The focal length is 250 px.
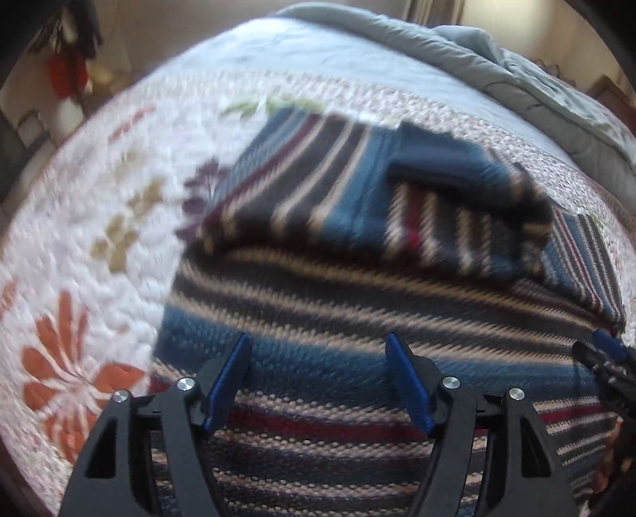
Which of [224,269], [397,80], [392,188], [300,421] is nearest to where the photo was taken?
[300,421]

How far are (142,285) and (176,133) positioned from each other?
0.203m

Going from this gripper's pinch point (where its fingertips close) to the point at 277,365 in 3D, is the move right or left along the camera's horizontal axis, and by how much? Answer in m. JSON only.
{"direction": "left", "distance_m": 0.021}

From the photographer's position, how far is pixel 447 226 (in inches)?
6.03

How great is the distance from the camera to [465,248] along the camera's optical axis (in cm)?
14.6

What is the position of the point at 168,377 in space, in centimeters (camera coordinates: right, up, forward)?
(-8.1, -5.8, 10.5)

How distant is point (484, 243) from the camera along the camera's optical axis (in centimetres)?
14.7

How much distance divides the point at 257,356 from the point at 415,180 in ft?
0.529

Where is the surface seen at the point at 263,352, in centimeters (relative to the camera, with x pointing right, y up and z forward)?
(-2.9, -4.3, 12.2)

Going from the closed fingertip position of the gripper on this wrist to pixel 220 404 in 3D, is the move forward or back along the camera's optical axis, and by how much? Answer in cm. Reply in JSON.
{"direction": "back", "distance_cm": 5.9}

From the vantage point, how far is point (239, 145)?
212 mm

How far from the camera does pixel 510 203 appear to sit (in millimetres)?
136

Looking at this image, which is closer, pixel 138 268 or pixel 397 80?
pixel 138 268

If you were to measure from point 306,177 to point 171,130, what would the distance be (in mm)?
212

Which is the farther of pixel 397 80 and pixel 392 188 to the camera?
pixel 397 80

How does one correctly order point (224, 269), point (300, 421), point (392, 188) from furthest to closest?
point (392, 188)
point (224, 269)
point (300, 421)

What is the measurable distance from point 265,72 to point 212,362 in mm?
504

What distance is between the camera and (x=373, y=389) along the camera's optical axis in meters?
0.117

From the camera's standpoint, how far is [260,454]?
0.097m

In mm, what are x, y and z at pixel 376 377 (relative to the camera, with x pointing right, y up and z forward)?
(31, -58, 120)

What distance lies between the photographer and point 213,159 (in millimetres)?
199

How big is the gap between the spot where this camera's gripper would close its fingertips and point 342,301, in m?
0.024

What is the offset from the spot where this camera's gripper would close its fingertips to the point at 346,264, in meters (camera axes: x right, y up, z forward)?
(0.017, 0.039, 0.019)

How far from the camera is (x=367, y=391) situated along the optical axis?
11.7cm

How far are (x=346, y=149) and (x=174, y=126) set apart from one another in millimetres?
225

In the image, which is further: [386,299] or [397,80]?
[397,80]

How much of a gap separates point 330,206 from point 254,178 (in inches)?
2.34
